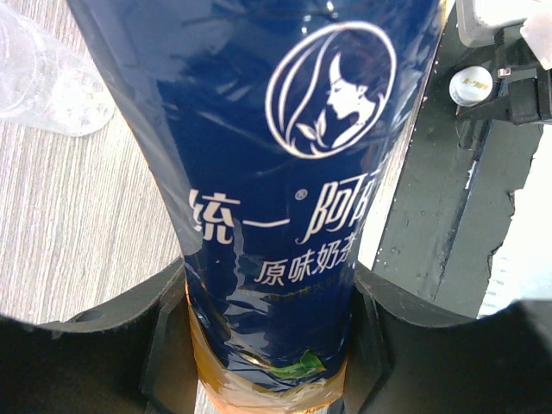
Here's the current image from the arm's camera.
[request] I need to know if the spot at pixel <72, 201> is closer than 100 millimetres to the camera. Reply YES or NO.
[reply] NO
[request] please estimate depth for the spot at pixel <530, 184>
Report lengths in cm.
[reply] 29
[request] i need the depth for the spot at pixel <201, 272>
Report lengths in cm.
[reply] 8
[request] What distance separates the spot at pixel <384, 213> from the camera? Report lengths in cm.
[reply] 29
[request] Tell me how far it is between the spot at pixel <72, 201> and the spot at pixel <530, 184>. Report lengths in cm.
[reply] 40
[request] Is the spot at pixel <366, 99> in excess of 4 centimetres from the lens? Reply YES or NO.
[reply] YES
